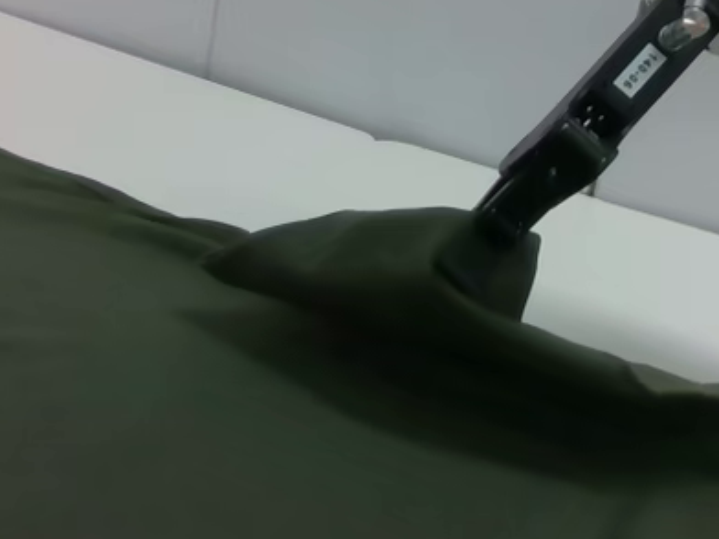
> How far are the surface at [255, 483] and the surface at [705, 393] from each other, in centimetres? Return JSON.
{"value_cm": 22.8}
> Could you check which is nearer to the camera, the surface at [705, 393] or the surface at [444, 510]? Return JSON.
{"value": "surface at [444, 510]"}
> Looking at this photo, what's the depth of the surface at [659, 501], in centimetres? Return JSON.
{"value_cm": 46.3}
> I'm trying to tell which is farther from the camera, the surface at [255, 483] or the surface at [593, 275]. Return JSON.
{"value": "surface at [593, 275]"}
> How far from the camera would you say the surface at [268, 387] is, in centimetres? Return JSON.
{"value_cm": 48.7}
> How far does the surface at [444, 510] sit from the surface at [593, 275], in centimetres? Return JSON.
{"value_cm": 33.6}
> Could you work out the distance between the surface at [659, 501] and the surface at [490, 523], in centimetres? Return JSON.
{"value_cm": 8.1}
